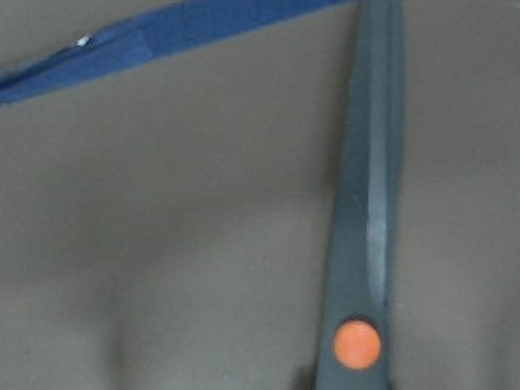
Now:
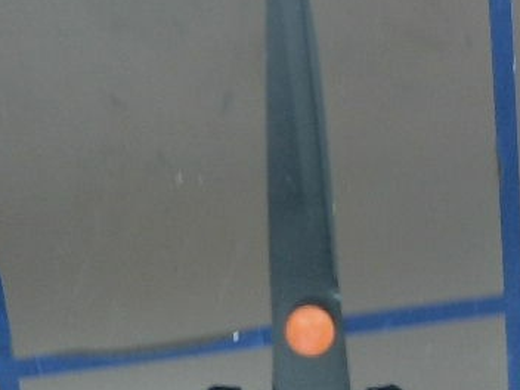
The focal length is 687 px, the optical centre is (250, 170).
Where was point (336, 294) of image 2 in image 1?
moved
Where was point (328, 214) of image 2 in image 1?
moved
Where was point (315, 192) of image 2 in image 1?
moved
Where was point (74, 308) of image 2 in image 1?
out of view
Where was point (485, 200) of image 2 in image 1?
out of view
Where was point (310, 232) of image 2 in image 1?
moved
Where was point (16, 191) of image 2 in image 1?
out of view
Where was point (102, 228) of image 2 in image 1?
out of view
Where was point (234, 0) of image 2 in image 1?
out of view
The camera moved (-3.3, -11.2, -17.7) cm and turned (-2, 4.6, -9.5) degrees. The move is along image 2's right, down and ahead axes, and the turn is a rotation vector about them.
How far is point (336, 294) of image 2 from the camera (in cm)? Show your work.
In image 1: it moved, so can't triangulate
Depth ≈ 14.1 cm
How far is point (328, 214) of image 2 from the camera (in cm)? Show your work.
In image 1: it moved, so can't triangulate
Depth ≈ 14.5 cm
